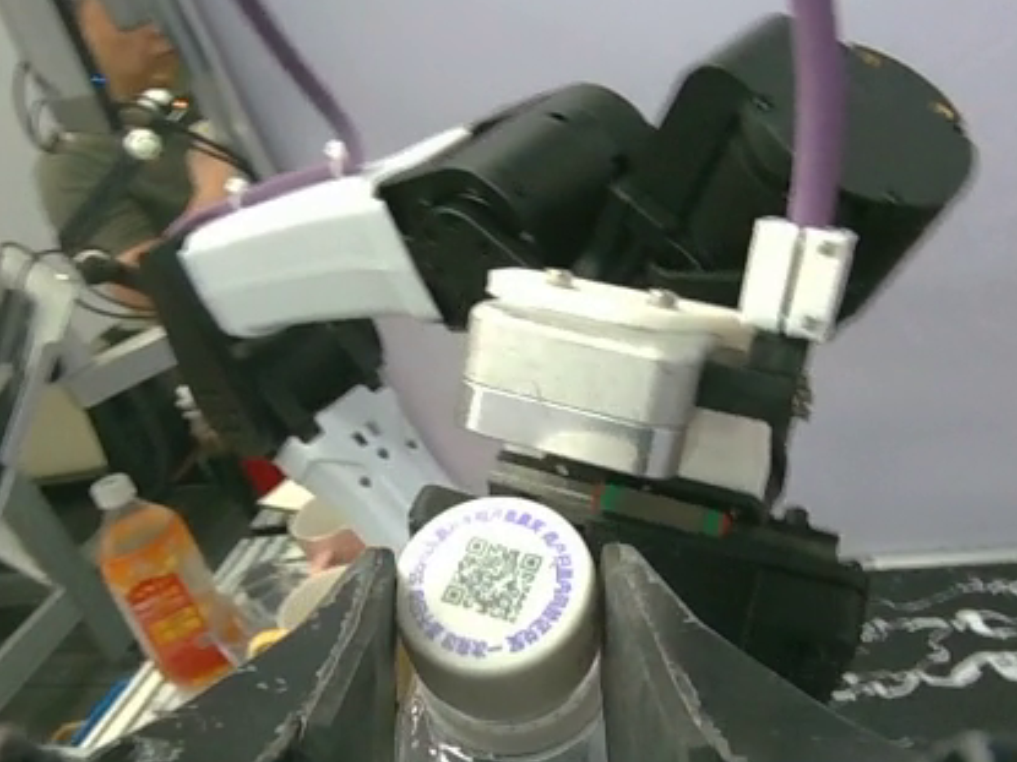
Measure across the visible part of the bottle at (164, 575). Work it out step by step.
Real size ≈ 8.0 cm
Edge pixels: (118, 603), (200, 554)
Size in the image = sqrt((200 - 118)^2 + (603 - 554)^2) = 96 px
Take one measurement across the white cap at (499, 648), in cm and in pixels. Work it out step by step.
Real size ≈ 3.7 cm
Edge pixels: (499, 498), (499, 750)
Size in the image = 750 - 498 = 252 px
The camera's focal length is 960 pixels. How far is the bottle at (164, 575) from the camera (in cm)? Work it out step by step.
Distance from the camera = focal length * real size / size in the image = 960 * 8.0 / 96 = 80.0 cm
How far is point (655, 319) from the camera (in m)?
0.171
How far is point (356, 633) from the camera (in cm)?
10.5
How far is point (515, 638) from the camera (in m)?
0.126
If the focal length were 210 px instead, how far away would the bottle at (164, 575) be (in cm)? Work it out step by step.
Distance from the camera = focal length * real size / size in the image = 210 * 8.0 / 96 = 17.5 cm
